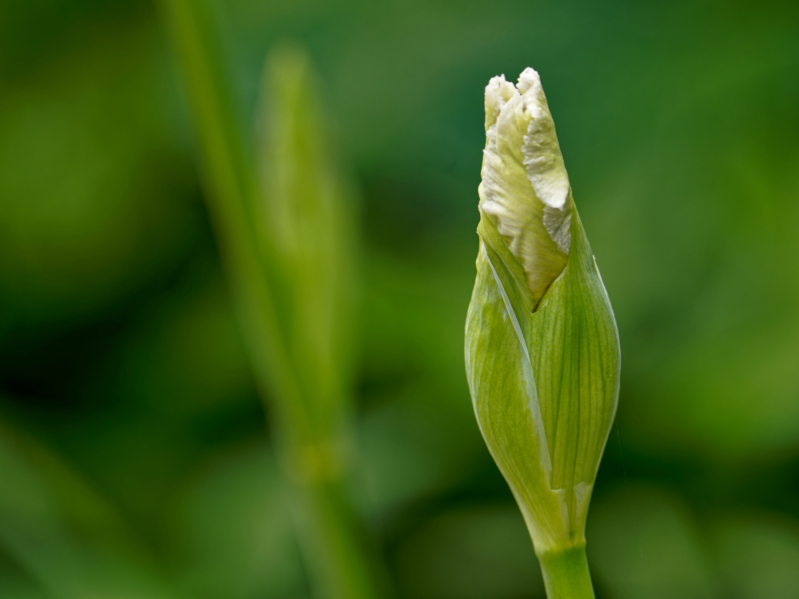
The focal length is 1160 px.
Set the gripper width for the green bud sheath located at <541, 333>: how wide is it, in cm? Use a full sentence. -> The estimated width of the green bud sheath located at <541, 333> is 1.8 cm.
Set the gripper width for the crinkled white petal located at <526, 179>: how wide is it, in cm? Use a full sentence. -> The estimated width of the crinkled white petal located at <526, 179> is 1.0 cm.
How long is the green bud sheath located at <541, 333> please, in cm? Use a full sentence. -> In the real world, the longest dimension of the green bud sheath located at <541, 333> is about 6.6 cm.
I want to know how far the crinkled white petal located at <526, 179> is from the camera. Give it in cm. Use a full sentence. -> The crinkled white petal located at <526, 179> lies at roughly 14.0 cm from the camera.
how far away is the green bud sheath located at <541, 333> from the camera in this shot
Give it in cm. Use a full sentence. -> The green bud sheath located at <541, 333> lies at roughly 14.8 cm from the camera.
